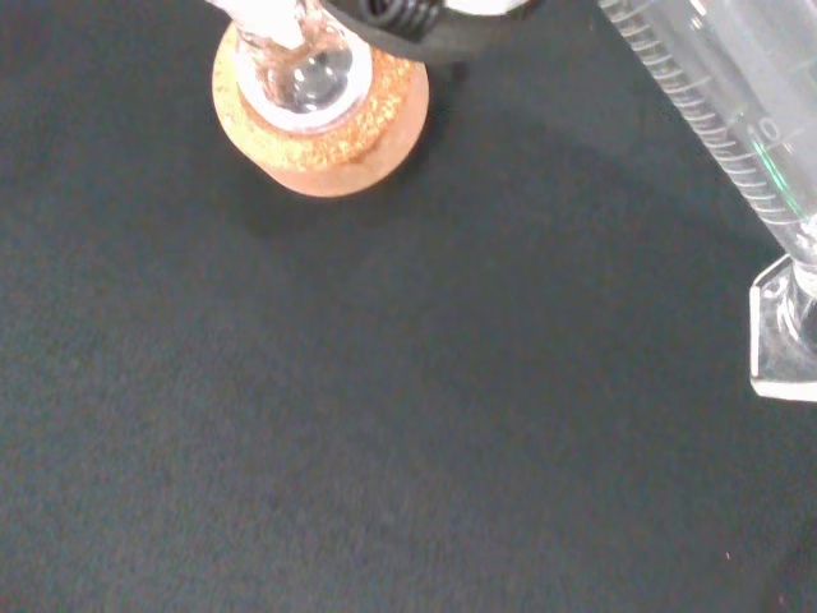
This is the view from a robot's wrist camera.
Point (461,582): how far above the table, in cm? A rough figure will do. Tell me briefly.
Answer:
It's 0 cm up.
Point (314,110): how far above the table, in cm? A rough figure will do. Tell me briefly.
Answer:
Its height is 3 cm.
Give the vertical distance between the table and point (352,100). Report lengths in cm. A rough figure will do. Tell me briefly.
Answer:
Its height is 3 cm.
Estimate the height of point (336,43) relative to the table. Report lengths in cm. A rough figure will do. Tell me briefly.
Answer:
Its height is 4 cm.
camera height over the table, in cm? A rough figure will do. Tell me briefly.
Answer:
The camera is at 28 cm.
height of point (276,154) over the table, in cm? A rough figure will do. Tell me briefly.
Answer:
Its height is 3 cm.
